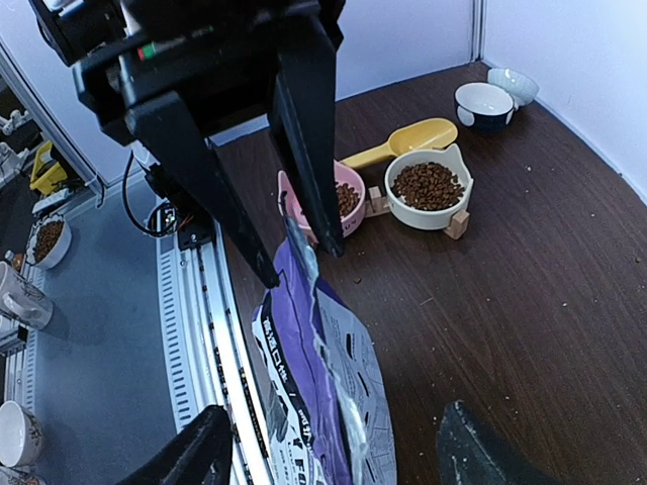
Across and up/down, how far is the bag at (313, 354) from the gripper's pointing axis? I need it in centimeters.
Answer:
It's 0.8cm left and 2.0cm down in the gripper's frame.
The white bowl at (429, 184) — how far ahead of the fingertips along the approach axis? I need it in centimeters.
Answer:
About 41.7cm along the axis.
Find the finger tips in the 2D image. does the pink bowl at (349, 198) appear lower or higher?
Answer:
The pink bowl at (349, 198) is higher in the 2D image.
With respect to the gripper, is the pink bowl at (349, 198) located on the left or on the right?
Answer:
I'm going with right.
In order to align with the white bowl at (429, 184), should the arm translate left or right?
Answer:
The white bowl at (429, 184)? right.
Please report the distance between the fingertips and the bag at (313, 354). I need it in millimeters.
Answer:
It measures 58mm.
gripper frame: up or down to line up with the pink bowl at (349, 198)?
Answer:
It's down in the gripper's frame.
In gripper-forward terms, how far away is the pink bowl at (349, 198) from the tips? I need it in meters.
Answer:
About 0.424m along the axis.
